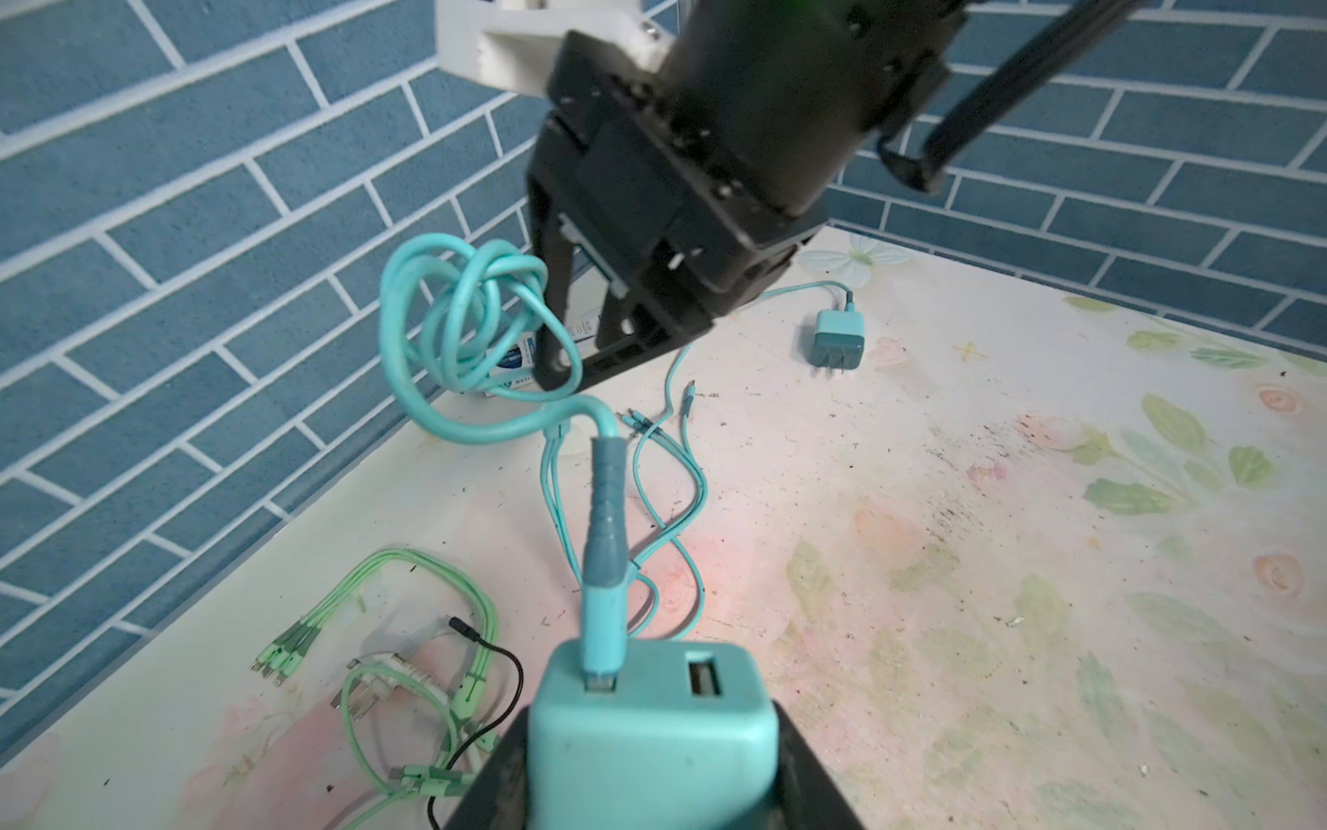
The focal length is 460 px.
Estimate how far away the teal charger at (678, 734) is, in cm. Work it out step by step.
True size ~ 3.9 cm
Edge pixels: (529, 734), (778, 734)
Size in the image = 778 - 529 = 249 px
Depth = focal length * true size / size in the image = 460 * 3.9 / 249 = 7.2 cm
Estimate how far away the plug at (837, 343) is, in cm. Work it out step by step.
True size ~ 5.2 cm
Edge pixels: (834, 367), (844, 307)
Size in the image = sqrt((844 - 834)**2 + (367 - 307)**2) = 61 px
Depth = focal length * true size / size in the image = 460 * 5.2 / 61 = 39.2 cm
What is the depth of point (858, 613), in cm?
30.1
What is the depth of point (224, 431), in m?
0.37
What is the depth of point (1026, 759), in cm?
25.0
